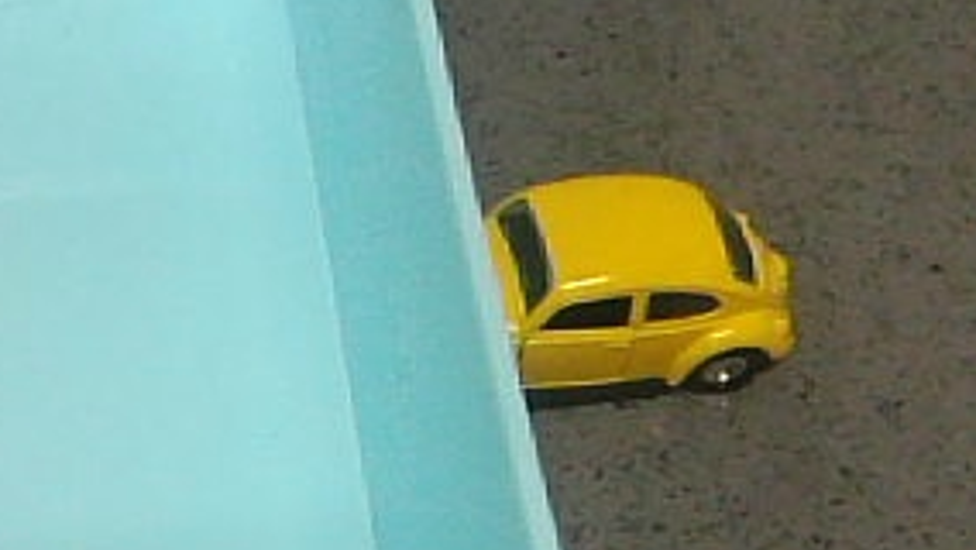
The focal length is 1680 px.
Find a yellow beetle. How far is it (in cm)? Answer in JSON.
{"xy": [637, 280], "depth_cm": 37.1}
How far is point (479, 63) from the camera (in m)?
0.460
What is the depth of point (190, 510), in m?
0.372
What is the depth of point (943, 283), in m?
0.425
